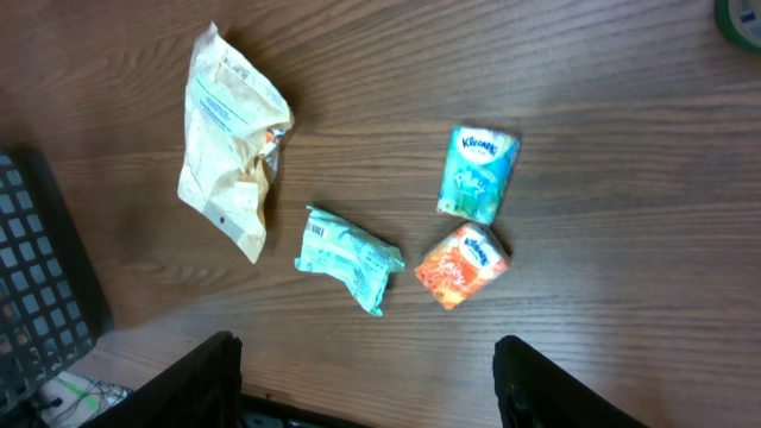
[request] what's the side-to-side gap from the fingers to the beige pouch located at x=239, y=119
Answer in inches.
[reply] 5.0 in to the left
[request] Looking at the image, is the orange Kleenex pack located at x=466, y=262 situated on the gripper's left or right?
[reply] right
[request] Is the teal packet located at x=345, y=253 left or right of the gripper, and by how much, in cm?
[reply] 3.4 cm to the left
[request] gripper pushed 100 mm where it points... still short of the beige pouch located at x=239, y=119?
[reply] yes
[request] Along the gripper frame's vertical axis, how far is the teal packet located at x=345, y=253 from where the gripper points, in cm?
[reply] 12.9 cm down
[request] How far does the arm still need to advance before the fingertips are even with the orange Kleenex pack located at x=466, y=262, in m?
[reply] about 0.218 m
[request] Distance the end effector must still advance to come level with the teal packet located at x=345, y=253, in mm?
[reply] about 266 mm
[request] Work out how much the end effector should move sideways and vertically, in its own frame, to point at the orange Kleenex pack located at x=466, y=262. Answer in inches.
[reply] 3.0 in to the right, then 4.3 in down
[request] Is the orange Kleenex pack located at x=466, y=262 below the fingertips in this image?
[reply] no
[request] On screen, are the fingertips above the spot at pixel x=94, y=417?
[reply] yes
